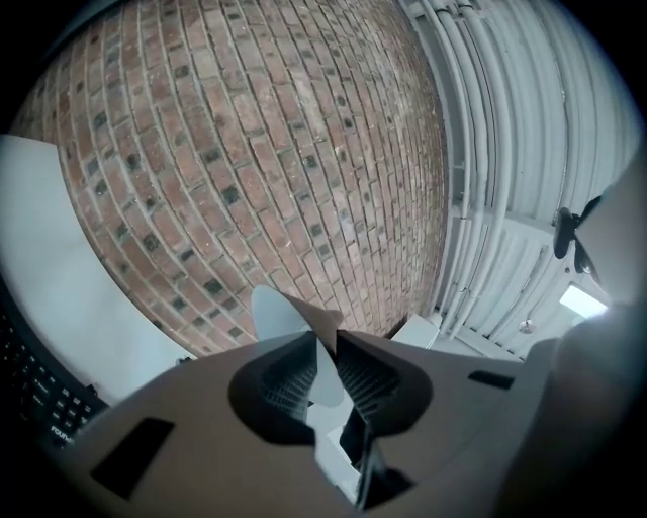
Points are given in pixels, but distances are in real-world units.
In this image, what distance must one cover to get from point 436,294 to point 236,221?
229.4 centimetres

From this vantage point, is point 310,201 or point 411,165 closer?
point 310,201

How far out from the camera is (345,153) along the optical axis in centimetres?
43.5

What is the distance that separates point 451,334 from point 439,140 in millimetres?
2344

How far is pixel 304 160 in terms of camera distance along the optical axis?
0.384 metres

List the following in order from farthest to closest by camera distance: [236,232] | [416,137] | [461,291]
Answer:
[461,291] > [416,137] > [236,232]

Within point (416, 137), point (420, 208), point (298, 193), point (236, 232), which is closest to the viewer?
point (236, 232)

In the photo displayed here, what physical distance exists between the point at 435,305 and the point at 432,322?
68.8 cm

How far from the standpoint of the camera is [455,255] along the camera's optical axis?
1.185 metres

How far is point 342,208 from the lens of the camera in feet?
1.661

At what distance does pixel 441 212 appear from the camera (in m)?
0.990

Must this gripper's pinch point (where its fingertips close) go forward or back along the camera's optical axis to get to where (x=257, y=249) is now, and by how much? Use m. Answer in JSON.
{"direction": "forward", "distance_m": 0.296}

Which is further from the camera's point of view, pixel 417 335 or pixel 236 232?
pixel 417 335

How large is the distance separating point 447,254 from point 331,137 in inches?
63.28

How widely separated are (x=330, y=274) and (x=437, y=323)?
1587mm

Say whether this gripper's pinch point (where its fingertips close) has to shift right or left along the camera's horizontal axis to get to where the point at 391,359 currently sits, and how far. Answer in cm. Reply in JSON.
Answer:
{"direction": "right", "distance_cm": 2.4}

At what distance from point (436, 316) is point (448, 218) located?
1059mm

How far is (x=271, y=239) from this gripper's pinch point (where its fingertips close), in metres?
0.363

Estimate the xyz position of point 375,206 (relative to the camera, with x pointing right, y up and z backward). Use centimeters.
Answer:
(21.0, 21.4, -58.8)

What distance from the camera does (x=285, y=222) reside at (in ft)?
1.386

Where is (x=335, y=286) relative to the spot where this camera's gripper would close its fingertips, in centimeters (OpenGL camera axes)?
(3.8, -6.1, -51.5)

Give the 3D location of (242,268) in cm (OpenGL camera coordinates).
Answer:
(-23.0, -2.7, -39.9)

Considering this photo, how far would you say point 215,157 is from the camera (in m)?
0.271

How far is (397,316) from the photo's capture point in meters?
1.162

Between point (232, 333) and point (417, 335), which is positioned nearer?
point (232, 333)

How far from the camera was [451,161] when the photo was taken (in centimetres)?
85.1

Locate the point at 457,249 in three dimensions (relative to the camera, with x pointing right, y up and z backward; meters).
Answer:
(1.219, 0.090, -1.136)
